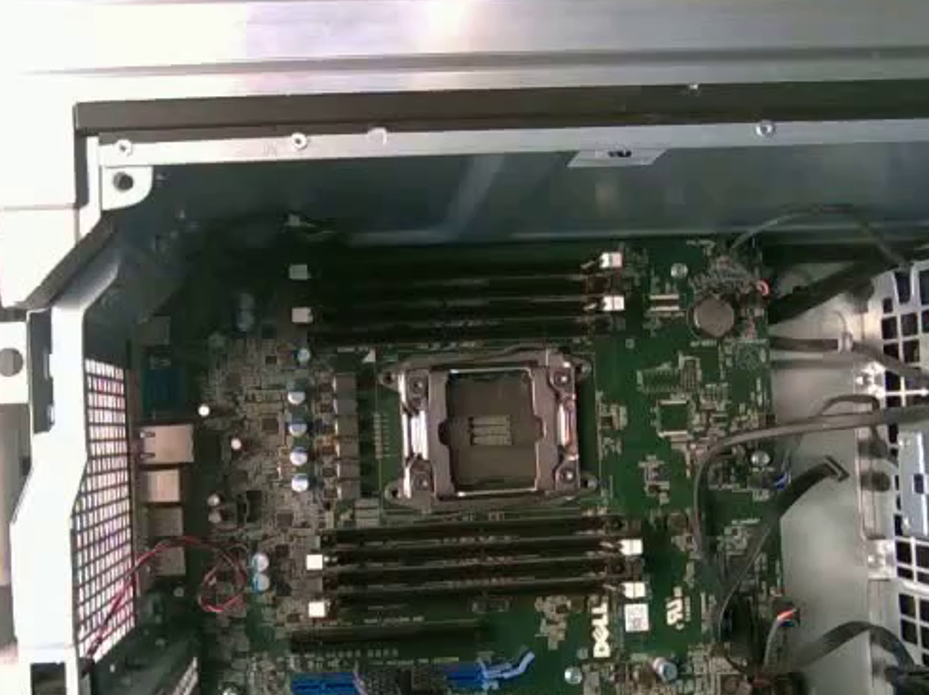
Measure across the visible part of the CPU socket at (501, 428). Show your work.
Actual span: about 8.2 cm
Opposite edges: (404, 435), (574, 423)
Apparent span = sqrt((574 - 404)^2 + (435 - 423)^2) = 170 px
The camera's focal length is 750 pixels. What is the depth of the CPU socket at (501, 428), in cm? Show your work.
Depth = focal length * actual span / apparent span = 750 * 8.2 / 170 = 36.2 cm
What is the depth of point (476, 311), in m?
0.362
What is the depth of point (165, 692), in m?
0.284
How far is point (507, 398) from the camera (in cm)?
36.0
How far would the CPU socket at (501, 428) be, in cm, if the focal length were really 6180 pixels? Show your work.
Depth = focal length * actual span / apparent span = 6180 * 8.2 / 170 = 298.1 cm
